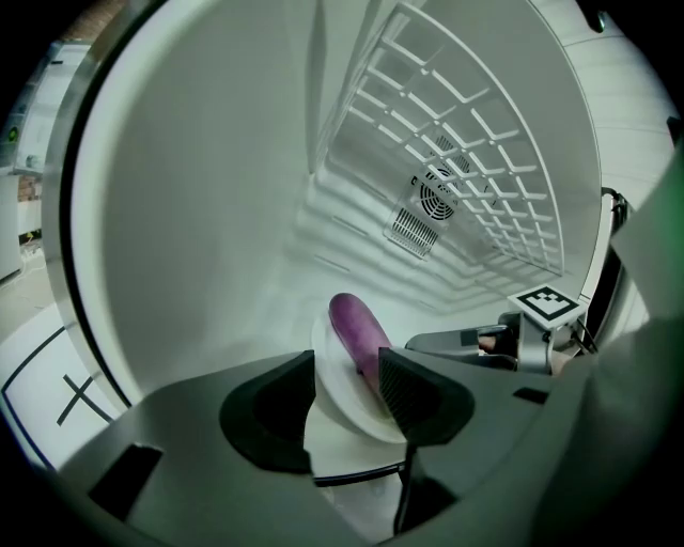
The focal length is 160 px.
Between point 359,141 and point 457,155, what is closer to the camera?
point 457,155

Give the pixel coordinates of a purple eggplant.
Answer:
(357, 324)

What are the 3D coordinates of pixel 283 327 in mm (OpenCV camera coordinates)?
(-94, 86, 244)

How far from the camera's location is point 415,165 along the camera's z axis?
0.568ft

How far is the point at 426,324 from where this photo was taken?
32.0 centimetres

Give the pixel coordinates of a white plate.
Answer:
[339, 399]

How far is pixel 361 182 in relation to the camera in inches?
7.93

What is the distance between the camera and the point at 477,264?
281 millimetres

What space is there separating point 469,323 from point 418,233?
0.204m

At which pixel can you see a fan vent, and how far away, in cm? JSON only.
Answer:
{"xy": [428, 208], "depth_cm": 22.0}

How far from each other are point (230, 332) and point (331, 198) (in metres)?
0.253

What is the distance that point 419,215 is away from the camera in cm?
23.0

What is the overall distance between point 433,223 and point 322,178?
0.185 metres

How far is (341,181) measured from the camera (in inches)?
7.74

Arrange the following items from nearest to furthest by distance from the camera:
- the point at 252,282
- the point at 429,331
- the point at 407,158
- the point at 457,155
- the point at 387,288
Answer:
the point at 457,155, the point at 407,158, the point at 252,282, the point at 387,288, the point at 429,331

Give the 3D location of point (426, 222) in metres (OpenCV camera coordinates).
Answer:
(0.137, -0.084, 0.239)

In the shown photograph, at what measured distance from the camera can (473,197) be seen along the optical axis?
155 millimetres

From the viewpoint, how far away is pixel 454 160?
0.680 ft

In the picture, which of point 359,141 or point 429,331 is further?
point 429,331

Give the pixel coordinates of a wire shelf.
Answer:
[481, 160]

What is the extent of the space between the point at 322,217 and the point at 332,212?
0.053 ft
